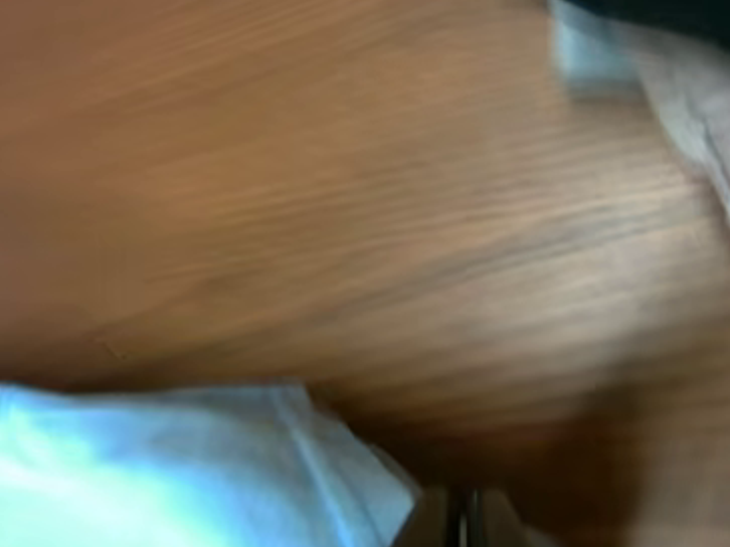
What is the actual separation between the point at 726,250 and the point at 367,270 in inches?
5.46

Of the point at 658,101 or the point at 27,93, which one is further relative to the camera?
the point at 27,93

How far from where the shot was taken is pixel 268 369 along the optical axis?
0.970 ft

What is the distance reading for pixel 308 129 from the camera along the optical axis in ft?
0.930

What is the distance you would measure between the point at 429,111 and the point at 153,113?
137 mm

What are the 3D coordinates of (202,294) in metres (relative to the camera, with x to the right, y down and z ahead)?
(-0.072, 0.010, 0.310)

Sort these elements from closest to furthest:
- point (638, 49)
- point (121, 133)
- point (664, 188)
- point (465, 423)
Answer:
point (638, 49), point (664, 188), point (465, 423), point (121, 133)

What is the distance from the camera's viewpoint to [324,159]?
11.04 inches

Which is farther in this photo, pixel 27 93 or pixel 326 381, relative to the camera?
pixel 27 93

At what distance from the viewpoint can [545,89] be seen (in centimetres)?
23.8

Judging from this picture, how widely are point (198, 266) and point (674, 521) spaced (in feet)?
0.744

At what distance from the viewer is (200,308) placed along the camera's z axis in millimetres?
311

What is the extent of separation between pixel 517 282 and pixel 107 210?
0.669 feet

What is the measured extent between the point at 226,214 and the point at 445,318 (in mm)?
112

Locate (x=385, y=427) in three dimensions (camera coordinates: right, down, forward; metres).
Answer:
(0.009, 0.064, 0.271)

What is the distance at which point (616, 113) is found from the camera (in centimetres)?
22.7

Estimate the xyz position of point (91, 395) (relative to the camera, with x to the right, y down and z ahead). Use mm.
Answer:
(-132, 60, 341)

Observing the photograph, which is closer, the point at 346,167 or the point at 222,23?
the point at 346,167

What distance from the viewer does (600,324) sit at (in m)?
0.231

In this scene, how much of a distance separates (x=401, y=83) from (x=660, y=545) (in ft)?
0.667

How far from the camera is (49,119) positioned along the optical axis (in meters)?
0.349

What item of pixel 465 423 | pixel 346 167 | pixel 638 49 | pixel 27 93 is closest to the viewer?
pixel 638 49

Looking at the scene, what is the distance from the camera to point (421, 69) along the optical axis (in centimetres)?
26.0
